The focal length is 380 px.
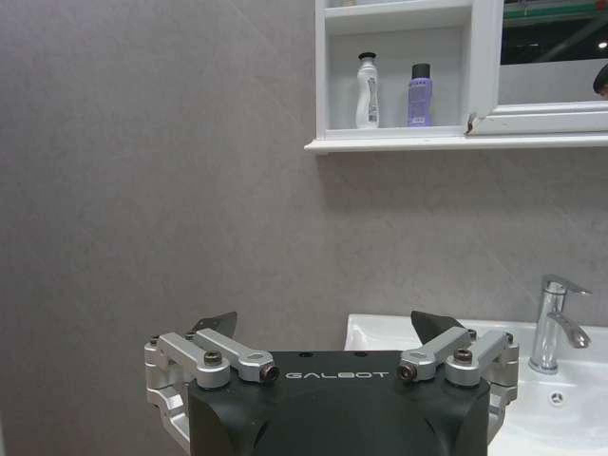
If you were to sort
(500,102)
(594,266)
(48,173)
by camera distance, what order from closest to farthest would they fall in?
(500,102), (594,266), (48,173)

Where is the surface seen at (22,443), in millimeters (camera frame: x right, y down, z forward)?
(-844, 624, 1091)

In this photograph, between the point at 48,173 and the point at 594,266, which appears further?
the point at 48,173

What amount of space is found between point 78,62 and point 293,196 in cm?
60.8

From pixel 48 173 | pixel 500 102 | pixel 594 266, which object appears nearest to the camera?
pixel 500 102

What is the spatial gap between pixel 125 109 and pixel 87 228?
314 millimetres

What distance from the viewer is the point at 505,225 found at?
757 millimetres

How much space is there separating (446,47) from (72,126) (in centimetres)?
87.4

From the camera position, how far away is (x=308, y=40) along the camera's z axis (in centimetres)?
78.0

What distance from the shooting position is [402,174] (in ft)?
2.56

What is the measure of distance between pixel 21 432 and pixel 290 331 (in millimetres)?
900

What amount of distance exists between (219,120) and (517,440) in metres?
0.87

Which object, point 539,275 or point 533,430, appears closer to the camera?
point 533,430

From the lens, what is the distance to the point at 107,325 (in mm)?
966

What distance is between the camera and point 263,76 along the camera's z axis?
80.8 cm

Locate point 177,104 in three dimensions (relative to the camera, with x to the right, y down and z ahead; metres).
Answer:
(-0.298, -0.294, 0.849)

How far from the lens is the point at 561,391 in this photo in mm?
669

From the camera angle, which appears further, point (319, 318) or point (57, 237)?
point (57, 237)

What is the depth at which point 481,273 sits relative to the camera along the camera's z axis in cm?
78.2

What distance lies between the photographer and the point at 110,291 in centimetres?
94.8

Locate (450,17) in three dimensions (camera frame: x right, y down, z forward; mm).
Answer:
(266, -398, 681)

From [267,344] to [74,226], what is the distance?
576 millimetres

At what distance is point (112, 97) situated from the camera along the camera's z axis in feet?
2.86
